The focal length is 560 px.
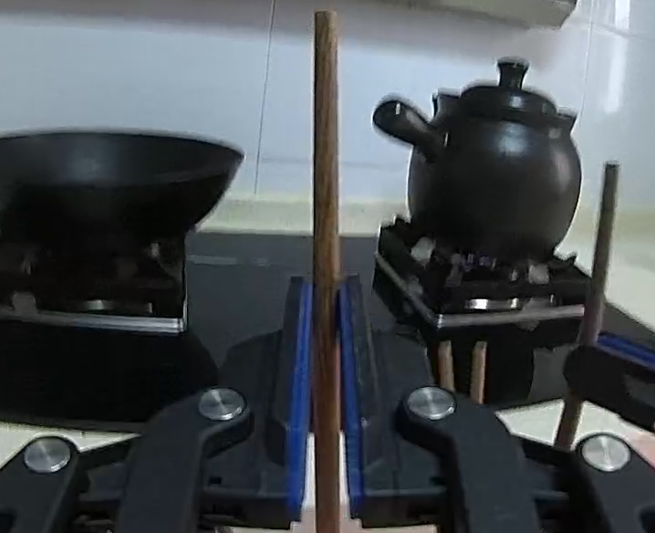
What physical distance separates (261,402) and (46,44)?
81.8 centimetres

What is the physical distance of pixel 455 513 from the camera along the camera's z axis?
6.8 cm

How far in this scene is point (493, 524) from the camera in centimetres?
6.4

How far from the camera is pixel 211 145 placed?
62.0cm

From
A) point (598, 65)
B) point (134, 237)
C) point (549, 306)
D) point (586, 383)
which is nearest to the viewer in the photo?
point (586, 383)

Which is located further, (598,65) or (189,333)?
(598,65)

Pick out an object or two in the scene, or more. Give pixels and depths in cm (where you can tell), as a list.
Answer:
- wok (97, 177)
- brown wooden chopstick (325, 141)
- darker chopstick (601, 250)
- black clay pot (492, 168): 56.6 cm

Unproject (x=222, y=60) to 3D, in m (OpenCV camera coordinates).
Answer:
(-0.159, -0.303, 0.790)

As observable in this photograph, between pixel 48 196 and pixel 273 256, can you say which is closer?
pixel 48 196

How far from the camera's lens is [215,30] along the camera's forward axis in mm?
770

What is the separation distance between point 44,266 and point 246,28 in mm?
487

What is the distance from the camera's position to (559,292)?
0.63m

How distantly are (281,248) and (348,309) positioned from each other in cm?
66.2

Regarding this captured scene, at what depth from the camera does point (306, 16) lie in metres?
0.80

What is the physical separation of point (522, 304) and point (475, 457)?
59.3cm

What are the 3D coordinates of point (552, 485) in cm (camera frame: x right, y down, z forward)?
(3.2, 3.3, 7.4)

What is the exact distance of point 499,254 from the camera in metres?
0.61

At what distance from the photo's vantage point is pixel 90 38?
72.8 cm
